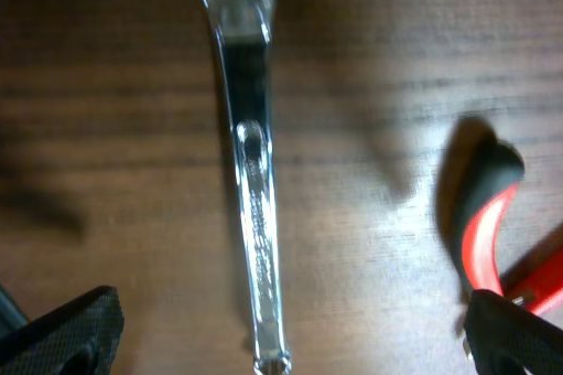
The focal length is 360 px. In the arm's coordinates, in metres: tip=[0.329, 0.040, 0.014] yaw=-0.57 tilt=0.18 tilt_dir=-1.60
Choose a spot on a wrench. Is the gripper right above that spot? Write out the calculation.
Wrench: at (252, 199)
Where the gripper would land: (286, 243)
Offset right in the picture: about -0.010 m
Offset up in the picture: about 0.022 m
Picture right, in the arm's axes = (cos(yaw), sin(yaw)) = (cos(-0.57), sin(-0.57)) = (0.842, -0.540)
Picture up, in the arm's axes = (-sin(yaw), cos(yaw)) = (0.540, 0.842)
Move = offset right * picture right + offset up * picture up = -0.010 * (0.842, -0.540) + 0.022 * (0.540, 0.842) = (0.003, 0.024) m
Target = tip + move = (0.329, 0.040) + (0.003, 0.024) = (0.332, 0.064) m
Length of the move = sqrt(0.003^2 + 0.024^2) = 0.024 m
Lined up (within 0.02 m)? 0.024 >= 0.02, so no
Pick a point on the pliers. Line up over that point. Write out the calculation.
Pliers: at (479, 238)
Where the gripper would land: (286, 243)
Offset right in the picture: about 0.055 m
Offset up in the picture: about 0.009 m
Picture right, in the arm's axes = (cos(yaw), sin(yaw)) = (cos(-0.57), sin(-0.57)) = (0.842, -0.540)
Picture up, in the arm's axes = (-sin(yaw), cos(yaw)) = (0.540, 0.842)
Move = offset right * picture right + offset up * picture up = 0.055 * (0.842, -0.540) + 0.009 * (0.540, 0.842) = (0.051, -0.022) m
Target = tip + move = (0.329, 0.040) + (0.051, -0.022) = (0.380, 0.018) m
Length of the move = sqrt(0.051^2 + (-0.022)^2) = 0.056 m
Already lined up (within 0.02 m)? 0.056 >= 0.02, so no
